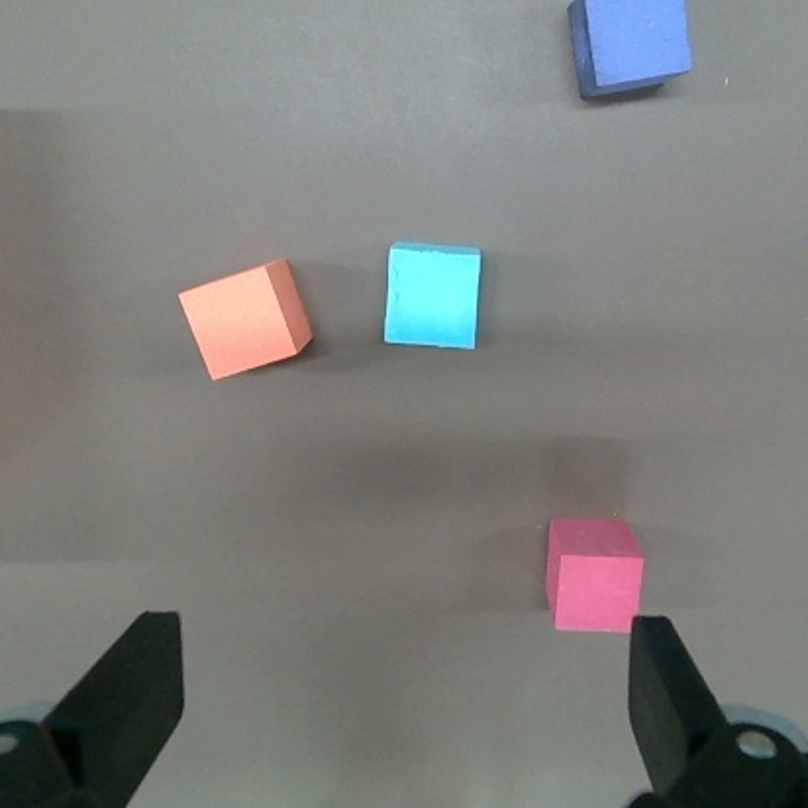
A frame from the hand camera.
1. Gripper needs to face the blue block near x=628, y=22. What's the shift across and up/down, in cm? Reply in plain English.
Aiming the tool tip at the blue block near x=628, y=22 without moving forward requires 11.2 cm to the right and 22.9 cm up.
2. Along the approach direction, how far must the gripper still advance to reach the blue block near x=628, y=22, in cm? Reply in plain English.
Measured along the approach axis, the fingertips are short of the blue block near x=628, y=22 by 30.7 cm.
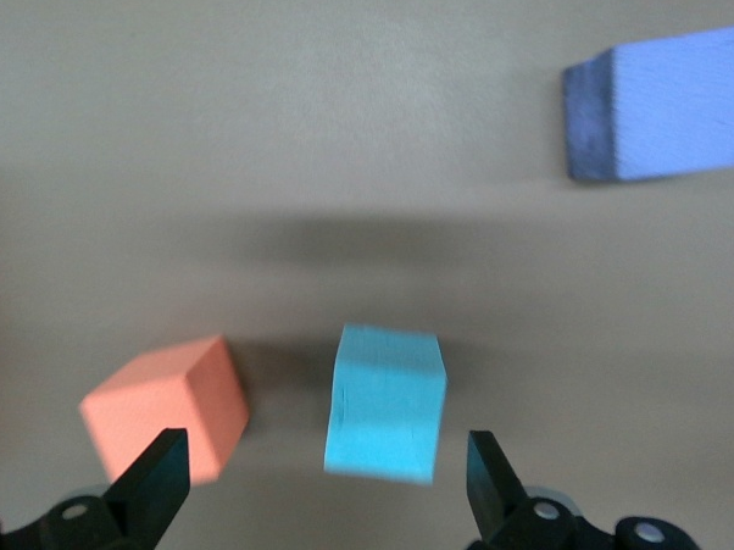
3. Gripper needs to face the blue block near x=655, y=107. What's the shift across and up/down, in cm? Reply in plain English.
Aiming the tool tip at the blue block near x=655, y=107 without moving forward requires 14.1 cm to the right and 12.6 cm up.
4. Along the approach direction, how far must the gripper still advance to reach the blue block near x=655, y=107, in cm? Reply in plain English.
Measured along the approach axis, the fingertips are short of the blue block near x=655, y=107 by 5.4 cm.
